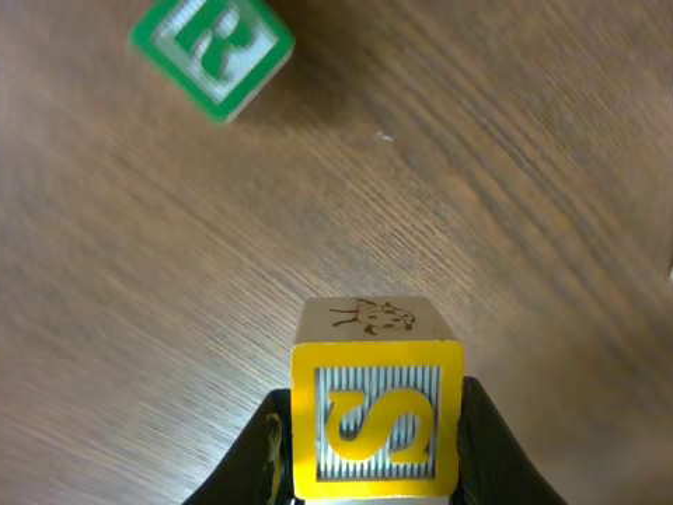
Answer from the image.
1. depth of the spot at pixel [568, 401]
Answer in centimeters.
20.8 cm
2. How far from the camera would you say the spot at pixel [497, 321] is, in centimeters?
18.9 cm
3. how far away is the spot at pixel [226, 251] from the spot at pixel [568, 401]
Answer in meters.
0.170 m
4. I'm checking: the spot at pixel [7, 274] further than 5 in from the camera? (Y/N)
Y
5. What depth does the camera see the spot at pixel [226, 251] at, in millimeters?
166 mm
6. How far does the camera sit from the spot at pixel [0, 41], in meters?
0.139 m
